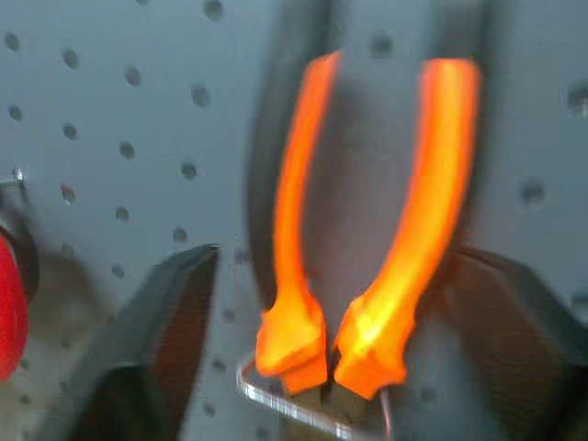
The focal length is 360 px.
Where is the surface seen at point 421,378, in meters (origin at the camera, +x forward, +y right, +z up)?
(0.113, 0.041, -0.050)

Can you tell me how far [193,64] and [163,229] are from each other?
0.177ft

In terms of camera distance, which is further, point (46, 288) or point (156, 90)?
point (46, 288)

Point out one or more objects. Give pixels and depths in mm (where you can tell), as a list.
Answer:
- metal hook (292, 407)
- pliers (424, 230): 84 mm

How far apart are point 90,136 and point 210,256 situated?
2.71 inches

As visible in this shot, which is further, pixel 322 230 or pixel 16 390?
pixel 16 390

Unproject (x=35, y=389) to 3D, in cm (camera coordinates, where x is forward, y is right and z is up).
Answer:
(17.4, -12.4, -8.2)

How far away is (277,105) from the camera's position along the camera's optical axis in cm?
9.0

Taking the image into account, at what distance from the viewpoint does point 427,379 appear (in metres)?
0.11

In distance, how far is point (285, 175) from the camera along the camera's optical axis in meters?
0.09

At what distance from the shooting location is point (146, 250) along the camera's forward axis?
12.9 centimetres

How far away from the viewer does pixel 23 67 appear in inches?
4.79

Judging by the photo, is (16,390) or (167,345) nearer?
(167,345)

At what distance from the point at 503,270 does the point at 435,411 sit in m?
0.06

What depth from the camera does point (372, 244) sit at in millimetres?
106

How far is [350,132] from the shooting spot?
98 mm

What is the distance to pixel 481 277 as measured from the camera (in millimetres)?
79

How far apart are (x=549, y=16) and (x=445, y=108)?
0.094 feet
